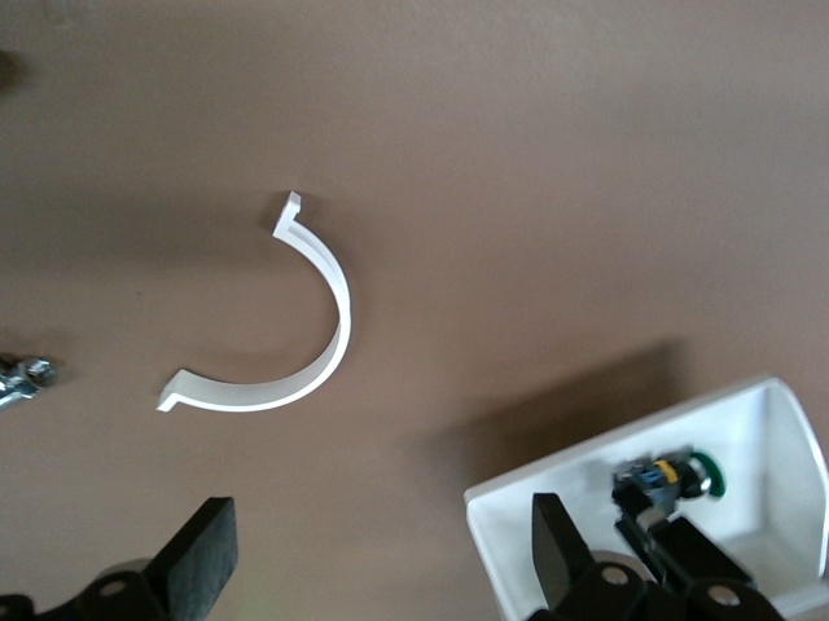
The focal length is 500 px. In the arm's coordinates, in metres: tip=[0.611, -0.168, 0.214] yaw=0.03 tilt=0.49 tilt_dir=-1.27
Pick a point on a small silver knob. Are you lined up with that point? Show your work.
Small silver knob: at (23, 378)
Where the gripper would land: (356, 239)
Gap right in the image ≈ -0.244 m
Gap up in the image ≈ -0.081 m
Image right, in the arm's axes = (cos(yaw), sin(yaw)) = (cos(0.03), sin(0.03)) = (1.000, 0.030)
Image up, in the arm's axes = (-sin(yaw), cos(yaw)) = (-0.030, 1.000)
Move = gap right × image right + gap up × image up = -0.244 × (1.000, 0.030) + (-0.081) × (-0.030, 1.000) = (-0.242, -0.088) m
Goal = tip + move = (0.611, -0.168) + (-0.242, -0.088) = (0.369, -0.256) m
Distance to move = √((-0.242)² + (-0.088)²) = 0.258 m
Lined up (within 0.02 m)? 0.258 ≥ 0.02, so no
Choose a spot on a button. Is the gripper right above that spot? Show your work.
Button: at (687, 478)
Where the gripper would land: (356, 239)
Gap right in the image ≈ 0.256 m
Gap up in the image ≈ -0.201 m
Image right, in the arm's axes = (cos(yaw), sin(yaw)) = (cos(0.03), sin(0.03)) = (1.000, 0.030)
Image up, in the arm's axes = (-sin(yaw), cos(yaw)) = (-0.030, 1.000)
Move = gap right × image right + gap up × image up = 0.256 × (1.000, 0.030) + (-0.201) × (-0.030, 1.000) = (0.262, -0.193) m
Goal = tip + move = (0.611, -0.168) + (0.262, -0.193) = (0.873, -0.361) m
Distance to move = √(0.262² + (-0.193)²) = 0.325 m
Lined up (within 0.02 m)? 0.325 ≥ 0.02, so no
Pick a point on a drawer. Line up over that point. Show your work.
Drawer: at (777, 428)
Where the gripper would land: (356, 239)
Gap right in the image ≈ 0.325 m
Gap up in the image ≈ -0.158 m
Image right, in the arm's axes = (cos(yaw), sin(yaw)) = (cos(0.03), sin(0.03)) = (1.000, 0.030)
Image up, in the arm's axes = (-sin(yaw), cos(yaw)) = (-0.030, 1.000)
Move = gap right × image right + gap up × image up = 0.325 × (1.000, 0.030) + (-0.158) × (-0.030, 1.000) = (0.330, -0.148) m
Goal = tip + move = (0.611, -0.168) + (0.330, -0.148) = (0.941, -0.316) m
Distance to move = √(0.330² + (-0.148)²) = 0.362 m
Lined up before moving (within 0.02 m)? 0.362 ≥ 0.02, so no
